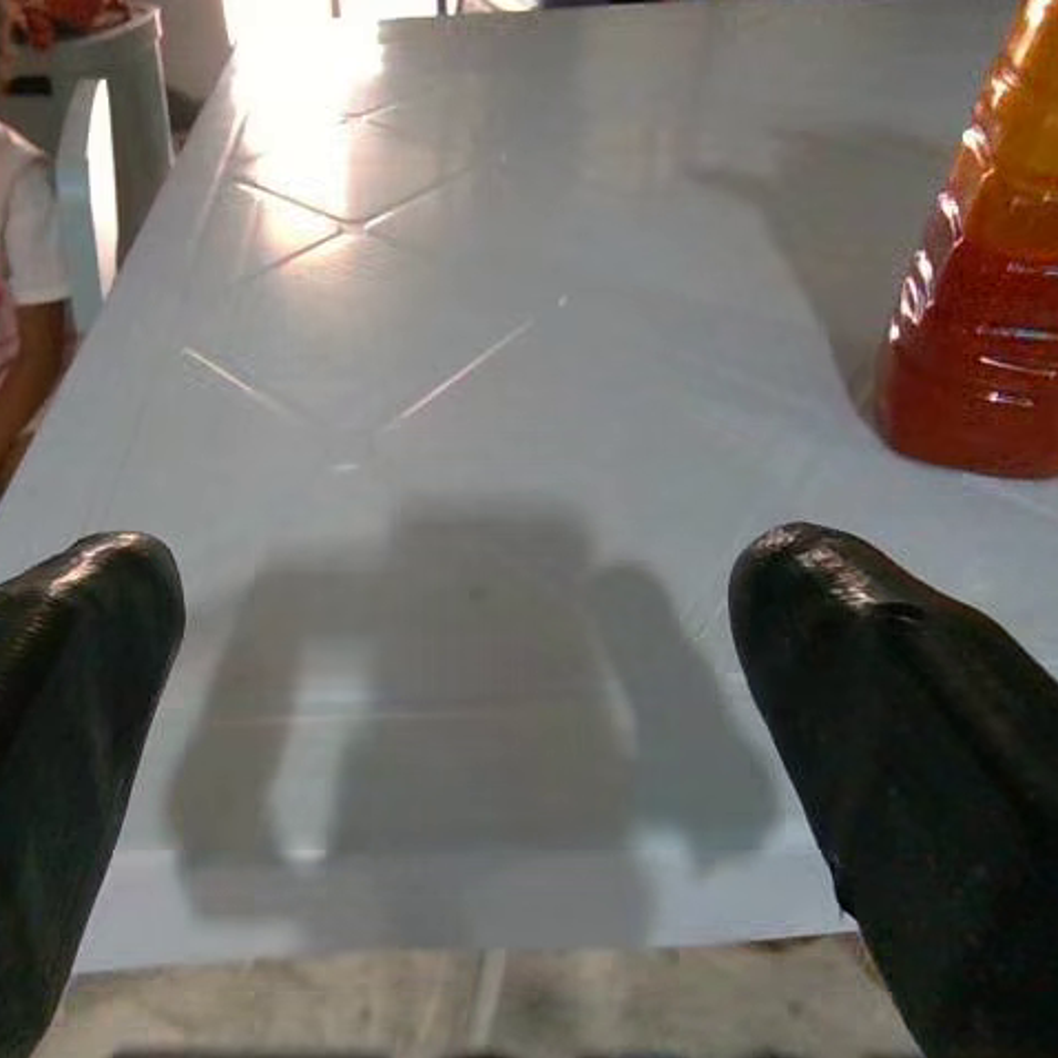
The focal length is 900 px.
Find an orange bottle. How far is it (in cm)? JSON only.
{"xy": [994, 348], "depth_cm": 21.1}
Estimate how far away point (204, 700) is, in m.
0.18
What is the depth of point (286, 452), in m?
0.26
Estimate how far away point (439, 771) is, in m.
0.17
